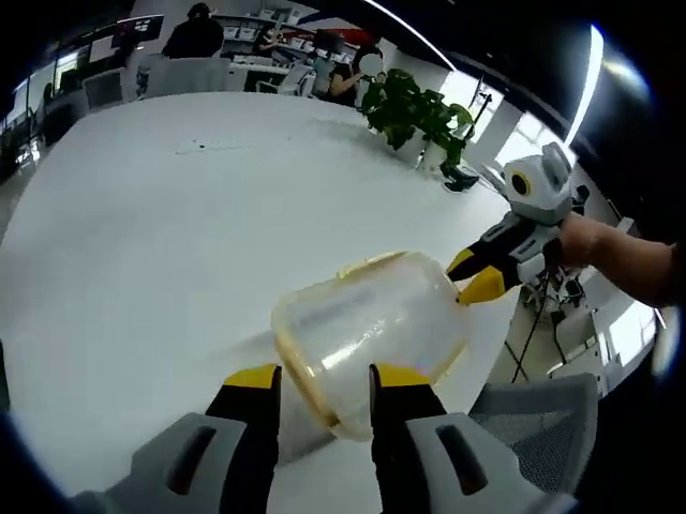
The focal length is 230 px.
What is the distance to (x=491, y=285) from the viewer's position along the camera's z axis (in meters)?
0.17

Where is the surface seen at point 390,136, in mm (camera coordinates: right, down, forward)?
(169, -374, 609)

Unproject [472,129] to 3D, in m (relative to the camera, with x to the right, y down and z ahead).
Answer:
(0.427, -0.406, 0.529)

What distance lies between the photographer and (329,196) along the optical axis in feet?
1.21

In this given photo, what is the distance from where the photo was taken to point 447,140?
1.835 feet

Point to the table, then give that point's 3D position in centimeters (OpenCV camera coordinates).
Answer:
[140, 246], at (-21.9, -1.3, 18.5)

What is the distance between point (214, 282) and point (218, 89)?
126.8 centimetres

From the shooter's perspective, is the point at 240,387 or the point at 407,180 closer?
the point at 240,387

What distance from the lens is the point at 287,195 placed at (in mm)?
332

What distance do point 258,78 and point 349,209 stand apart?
2984 millimetres

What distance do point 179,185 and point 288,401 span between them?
0.31 metres

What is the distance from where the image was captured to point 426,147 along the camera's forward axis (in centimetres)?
61.8

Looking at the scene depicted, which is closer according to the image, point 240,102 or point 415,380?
point 415,380

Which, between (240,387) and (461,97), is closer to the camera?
(240,387)

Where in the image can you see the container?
[369, 337]

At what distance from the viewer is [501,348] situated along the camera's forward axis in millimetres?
288

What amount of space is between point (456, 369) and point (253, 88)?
318.9cm

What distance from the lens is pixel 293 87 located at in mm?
2252

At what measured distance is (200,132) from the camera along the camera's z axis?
1.262ft
